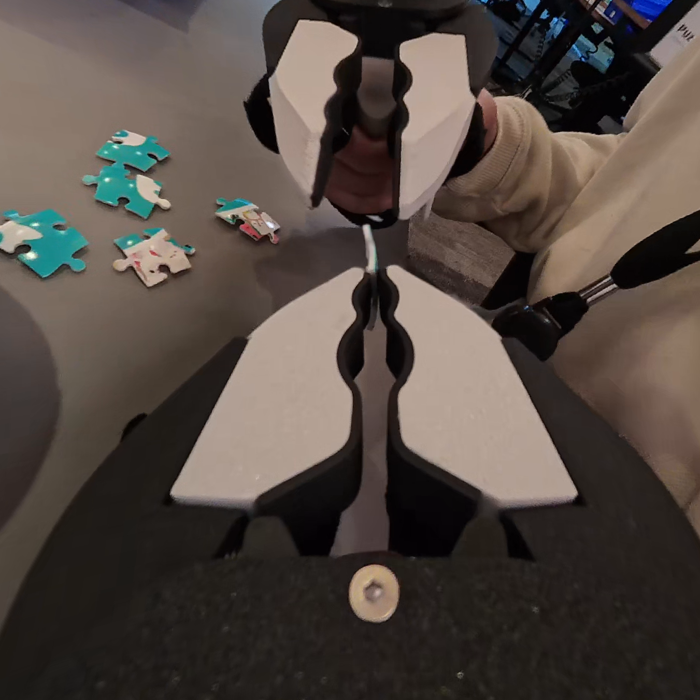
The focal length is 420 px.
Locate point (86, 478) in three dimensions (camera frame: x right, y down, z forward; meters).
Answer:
(-0.090, 0.042, 0.158)

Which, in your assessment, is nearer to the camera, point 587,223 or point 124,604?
point 124,604

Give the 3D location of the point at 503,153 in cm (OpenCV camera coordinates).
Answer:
(10.5, -13.4, 26.2)

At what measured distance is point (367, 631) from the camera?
0.163ft

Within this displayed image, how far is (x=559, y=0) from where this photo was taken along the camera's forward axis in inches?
110.00

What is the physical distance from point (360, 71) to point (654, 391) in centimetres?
20.8

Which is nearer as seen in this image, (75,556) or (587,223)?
(75,556)

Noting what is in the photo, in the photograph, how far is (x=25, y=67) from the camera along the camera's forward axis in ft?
0.767

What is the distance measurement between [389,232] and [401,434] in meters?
0.255

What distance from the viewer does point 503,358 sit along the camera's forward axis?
0.288 feet

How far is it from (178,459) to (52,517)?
0.107 meters

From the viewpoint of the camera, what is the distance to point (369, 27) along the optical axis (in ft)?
0.535

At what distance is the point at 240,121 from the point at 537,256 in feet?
0.849

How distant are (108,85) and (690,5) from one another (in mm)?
653

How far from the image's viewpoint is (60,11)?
0.886 feet

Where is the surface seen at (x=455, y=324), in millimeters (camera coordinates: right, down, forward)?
(26, -7, 98)

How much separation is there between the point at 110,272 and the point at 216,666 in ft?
0.621

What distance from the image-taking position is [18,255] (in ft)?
0.589

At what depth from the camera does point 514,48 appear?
2.894 m

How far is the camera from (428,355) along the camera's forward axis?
0.295 ft
